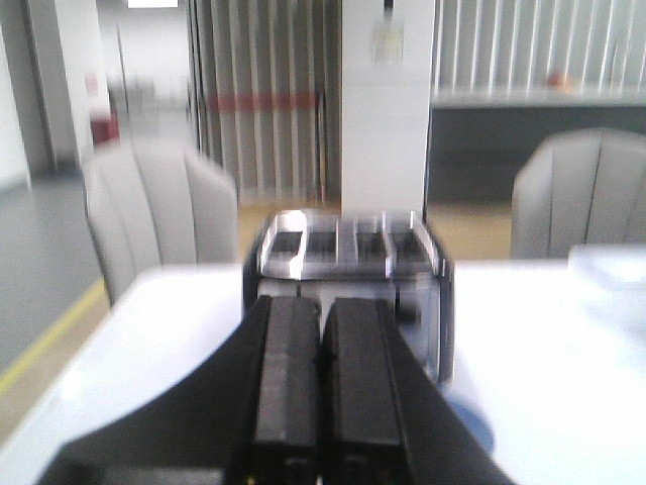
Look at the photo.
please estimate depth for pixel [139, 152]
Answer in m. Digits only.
1.6
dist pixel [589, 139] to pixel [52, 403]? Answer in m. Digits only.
1.8
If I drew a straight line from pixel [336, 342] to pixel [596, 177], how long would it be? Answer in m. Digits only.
1.9
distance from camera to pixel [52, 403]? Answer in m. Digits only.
0.6
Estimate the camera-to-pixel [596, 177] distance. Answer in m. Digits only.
1.7
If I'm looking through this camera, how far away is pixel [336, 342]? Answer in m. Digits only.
0.1
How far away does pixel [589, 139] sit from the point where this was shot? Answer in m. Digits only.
1.7
